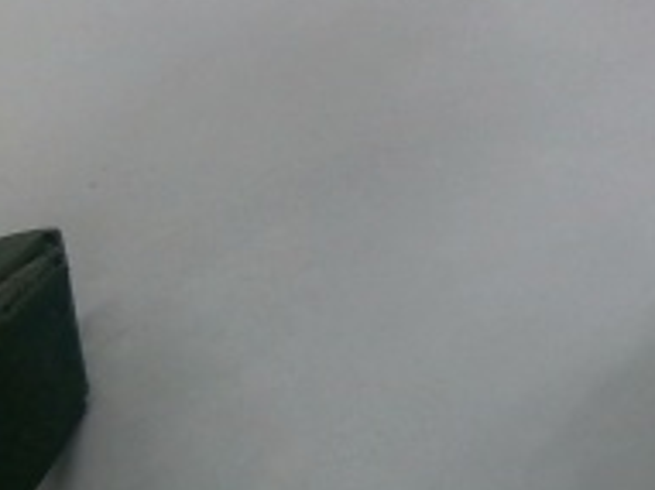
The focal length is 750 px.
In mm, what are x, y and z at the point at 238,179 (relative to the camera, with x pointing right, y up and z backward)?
(-13, 9, -109)

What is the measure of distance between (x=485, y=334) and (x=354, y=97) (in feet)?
0.137

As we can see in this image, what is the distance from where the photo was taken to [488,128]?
112mm

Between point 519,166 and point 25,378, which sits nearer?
point 25,378

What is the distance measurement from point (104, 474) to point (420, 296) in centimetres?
4.6

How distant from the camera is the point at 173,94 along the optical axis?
0.384ft

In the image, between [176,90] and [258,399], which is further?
[176,90]

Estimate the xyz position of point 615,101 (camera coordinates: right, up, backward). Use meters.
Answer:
(0.045, 0.022, -0.113)

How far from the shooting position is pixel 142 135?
11.4cm

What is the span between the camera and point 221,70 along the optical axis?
119 millimetres

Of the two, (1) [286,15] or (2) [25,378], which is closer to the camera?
(2) [25,378]

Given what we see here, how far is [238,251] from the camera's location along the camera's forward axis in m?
0.104

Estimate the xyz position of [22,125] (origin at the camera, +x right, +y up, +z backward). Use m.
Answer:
(-0.045, 0.018, -0.116)

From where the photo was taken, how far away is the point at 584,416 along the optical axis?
9.2cm

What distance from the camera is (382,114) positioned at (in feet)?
0.370

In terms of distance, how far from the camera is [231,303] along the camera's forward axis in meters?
0.101

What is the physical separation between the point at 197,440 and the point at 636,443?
0.055 m

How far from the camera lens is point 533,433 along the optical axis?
91 mm

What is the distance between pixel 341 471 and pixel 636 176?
2.36 inches

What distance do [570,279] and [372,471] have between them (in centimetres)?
3.8

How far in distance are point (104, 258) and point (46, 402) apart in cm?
2.8
